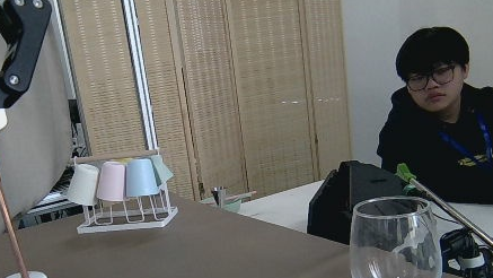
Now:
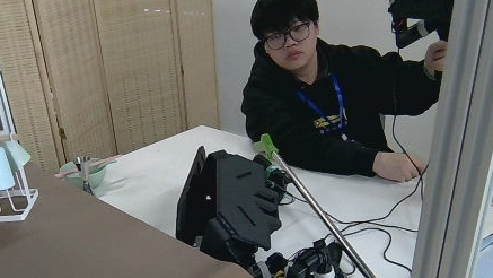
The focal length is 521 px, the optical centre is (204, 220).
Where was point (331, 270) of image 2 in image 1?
[479, 255]
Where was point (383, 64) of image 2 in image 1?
out of view
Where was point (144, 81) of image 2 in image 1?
[280, 149]
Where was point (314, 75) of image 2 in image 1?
[456, 116]
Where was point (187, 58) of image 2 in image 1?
[322, 129]
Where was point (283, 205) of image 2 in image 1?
hidden
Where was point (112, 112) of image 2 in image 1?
[248, 176]
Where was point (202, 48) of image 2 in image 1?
[336, 120]
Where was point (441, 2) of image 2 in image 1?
out of view
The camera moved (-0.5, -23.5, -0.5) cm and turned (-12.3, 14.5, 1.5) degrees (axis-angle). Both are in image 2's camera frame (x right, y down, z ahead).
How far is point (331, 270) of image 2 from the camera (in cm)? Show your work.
Same point in image 1: (479, 255)
Lens distortion: small
With the camera's turn undone = (479, 255) rotated by (12.3, -14.5, -1.5) degrees = (328, 139)
Parallax in y = 139 − 270 = -131 px
Pixels from centre = 139 − 220 = -81 px
Depth = (focal length × move down − pixels from centre × move ahead) ÷ parallax = (521 × (-23.5) − (-81) × (-0.5)) ÷ (-131) = (-12243.5 − 40.5) ÷ (-131) = -12284 ÷ (-131) = 93.8 cm
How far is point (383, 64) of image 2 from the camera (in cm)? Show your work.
Same point in image 1: out of view, so can't triangulate
Depth ≈ 162.0 cm
